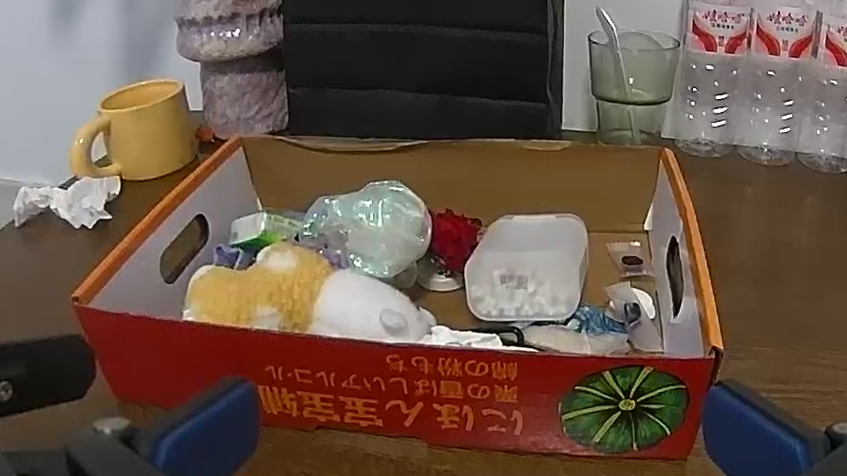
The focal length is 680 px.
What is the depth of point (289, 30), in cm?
61.1
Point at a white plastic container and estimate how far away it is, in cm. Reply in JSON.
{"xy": [529, 264], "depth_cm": 38.1}
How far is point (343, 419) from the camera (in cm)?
32.7
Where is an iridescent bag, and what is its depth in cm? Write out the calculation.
Position in the image: (378, 227)
Opposite edges: (324, 196), (422, 257)
Apparent size = sqrt((422 - 324)^2 + (257 - 196)^2) = 115 px
Physical size: about 6.7 cm
Depth = focal length * physical size / apparent size = 680 * 6.7 / 115 = 39.6 cm
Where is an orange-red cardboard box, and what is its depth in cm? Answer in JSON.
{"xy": [391, 397], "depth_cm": 31.3}
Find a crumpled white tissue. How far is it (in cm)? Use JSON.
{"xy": [71, 200], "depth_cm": 55.1}
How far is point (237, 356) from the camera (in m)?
0.31
